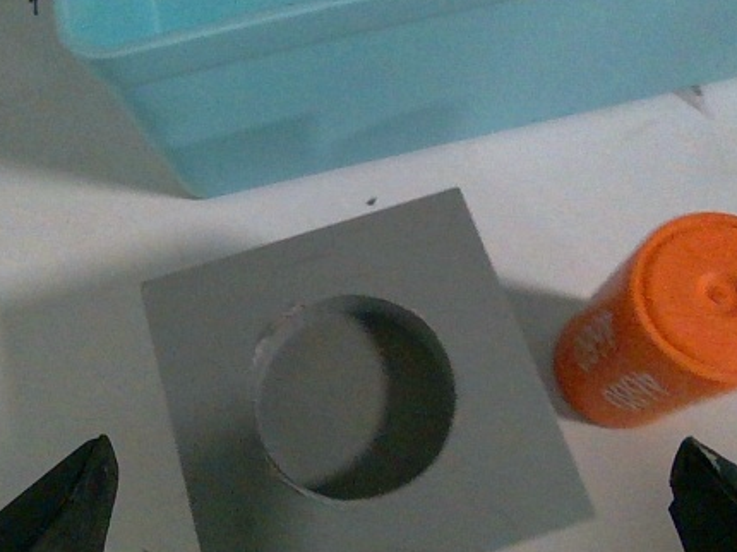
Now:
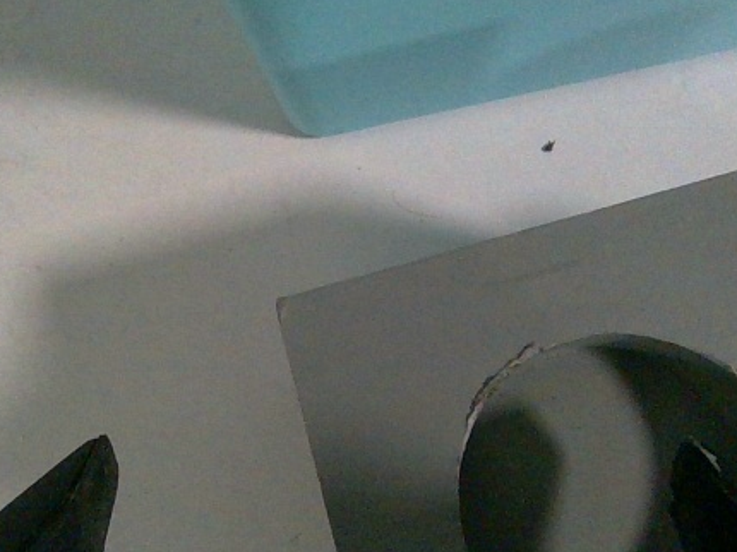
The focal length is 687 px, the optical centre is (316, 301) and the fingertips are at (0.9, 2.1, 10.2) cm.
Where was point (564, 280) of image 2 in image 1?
[316, 265]
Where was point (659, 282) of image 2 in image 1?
[373, 263]
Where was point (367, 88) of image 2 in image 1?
[233, 161]
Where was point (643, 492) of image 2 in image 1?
[381, 400]
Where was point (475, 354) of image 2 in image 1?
[261, 311]
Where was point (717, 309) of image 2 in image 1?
[406, 278]
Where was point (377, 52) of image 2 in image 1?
[232, 136]
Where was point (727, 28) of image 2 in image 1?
[485, 115]
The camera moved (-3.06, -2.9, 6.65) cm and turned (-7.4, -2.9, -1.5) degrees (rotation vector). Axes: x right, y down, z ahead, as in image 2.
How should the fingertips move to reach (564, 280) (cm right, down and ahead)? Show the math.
Same point in image 1: (316, 265)
Lens distortion: small
Corrected for the turn = (316, 265) rotated by (7.4, 2.9, 1.5) degrees = (353, 175)
Shift in x = 353 - 564 = -211 px
Pixels from centre = 353 - 316 = 37 px
Depth = (focal length * move right - pixels from centre * move ahead) / shift = (687 * (-3.06) - 37 * 6.65) / (-211) = (-2102.22 - 246.05) / (-211) = -2348.27 / (-211) = 11.1 cm
Right of the camera = (x - centre x) * depth / focal length = (564 - 316) * 11.1 / 687 = 4.0 cm
Down from the camera = (y - centre y) * depth / focal length = (280 - 301) * 11.1 / 687 = -0.3 cm
Offset = (right, down, depth) - fingertips = (4.0, -0.3, 11.1) - (0.9, 2.1, 10.2) = (3.1, -2.4, 0.9) cm
If I closed now, would that point be between the fingertips? no
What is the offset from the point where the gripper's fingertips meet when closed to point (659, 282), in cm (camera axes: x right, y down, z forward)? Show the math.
Same point in image 1: (373, 263)
Lens distortion: small
Corrected for the turn = (373, 263) rotated by (7.4, 2.9, 1.5) degrees = (412, 174)
Shift in x = 412 - 659 = -247 px
Pixels from centre = 412 - 316 = 96 px
Depth = (focal length * move right - pixels from centre * move ahead) / shift = (687 * (-3.06) - 96 * 6.65) / (-247) = (-2102.22 - 638.4) / (-247) = -2740.62 / (-247) = 11.1 cm
Right of the camera = (x - centre x) * depth / focal length = (659 - 316) * 11.1 / 687 = 5.5 cm
Down from the camera = (y - centre y) * depth / focal length = (282 - 301) * 11.1 / 687 = -0.3 cm
Offset = (right, down, depth) - fingertips = (5.5, -0.3, 11.1) - (0.9, 2.1, 10.2) = (4.6, -2.4, 0.9) cm
If I closed now, would that point be between the fingertips? no
